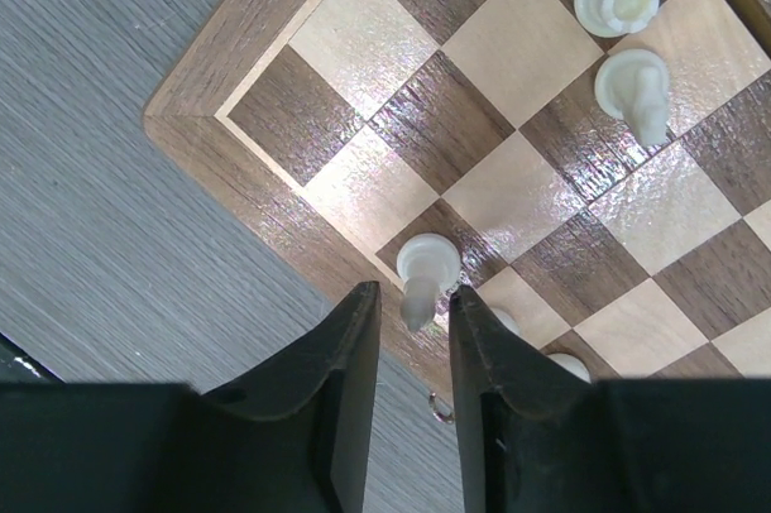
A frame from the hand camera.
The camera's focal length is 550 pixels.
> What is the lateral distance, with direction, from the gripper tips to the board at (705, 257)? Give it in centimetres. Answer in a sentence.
Seen from the wrist camera, the board at (705, 257) is offset from the fingertips by 8.6 cm to the right.
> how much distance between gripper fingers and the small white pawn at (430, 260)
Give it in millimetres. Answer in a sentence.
The separation between the fingertips and the small white pawn at (430, 260) measures 18 mm.
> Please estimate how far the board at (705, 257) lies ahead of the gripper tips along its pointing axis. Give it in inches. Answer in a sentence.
Measured along the approach axis, the fingertips are short of the board at (705, 257) by 0.5 in.
